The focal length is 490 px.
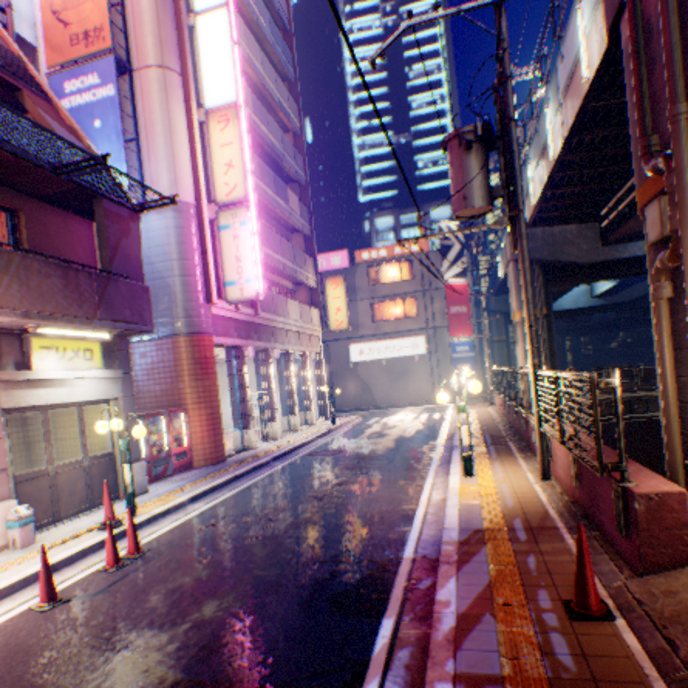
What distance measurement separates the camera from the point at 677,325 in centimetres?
751

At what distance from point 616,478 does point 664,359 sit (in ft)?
8.22

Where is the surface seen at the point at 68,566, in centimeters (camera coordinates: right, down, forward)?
(-468, 379, 789)

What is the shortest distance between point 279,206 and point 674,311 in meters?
21.3

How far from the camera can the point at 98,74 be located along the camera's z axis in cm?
1662

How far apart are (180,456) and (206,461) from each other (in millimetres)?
1091

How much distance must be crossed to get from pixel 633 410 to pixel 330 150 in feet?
184

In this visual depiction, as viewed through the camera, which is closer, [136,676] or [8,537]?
[136,676]

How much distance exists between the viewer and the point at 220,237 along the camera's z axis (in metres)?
18.3

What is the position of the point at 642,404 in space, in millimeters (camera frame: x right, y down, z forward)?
(17426, 3663, 29542)

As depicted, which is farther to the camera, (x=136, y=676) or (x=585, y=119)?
(x=585, y=119)

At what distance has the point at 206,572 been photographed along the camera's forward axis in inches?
281

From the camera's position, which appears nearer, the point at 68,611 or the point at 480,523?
the point at 68,611

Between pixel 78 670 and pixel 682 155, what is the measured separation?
907cm

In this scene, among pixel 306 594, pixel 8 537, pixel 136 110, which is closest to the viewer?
pixel 306 594

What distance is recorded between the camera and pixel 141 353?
16.9m

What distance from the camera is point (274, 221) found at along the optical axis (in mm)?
29181

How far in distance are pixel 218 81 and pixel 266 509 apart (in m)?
15.5

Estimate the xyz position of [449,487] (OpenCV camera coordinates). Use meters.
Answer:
(2.18, 3.04, 10.21)

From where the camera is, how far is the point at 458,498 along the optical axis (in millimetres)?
9293

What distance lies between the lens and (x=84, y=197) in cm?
1155

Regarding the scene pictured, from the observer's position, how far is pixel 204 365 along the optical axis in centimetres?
1685

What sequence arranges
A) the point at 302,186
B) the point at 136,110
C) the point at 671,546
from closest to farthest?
the point at 671,546
the point at 136,110
the point at 302,186
